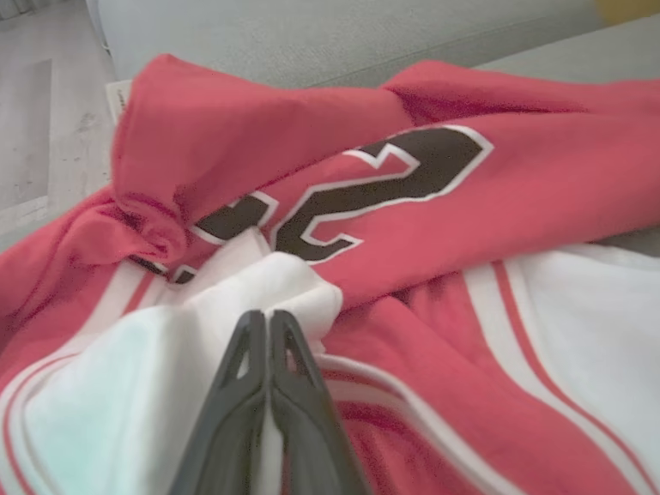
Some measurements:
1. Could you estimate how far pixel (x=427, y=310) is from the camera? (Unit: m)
It's about 0.132 metres away.
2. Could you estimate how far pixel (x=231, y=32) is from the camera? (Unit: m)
It's about 0.483 metres away.
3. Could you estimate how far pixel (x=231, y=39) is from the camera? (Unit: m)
It's about 0.468 metres away.
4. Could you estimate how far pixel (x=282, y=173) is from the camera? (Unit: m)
It's about 0.157 metres away.
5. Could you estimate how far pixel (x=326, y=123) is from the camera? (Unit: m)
It's about 0.161 metres away.
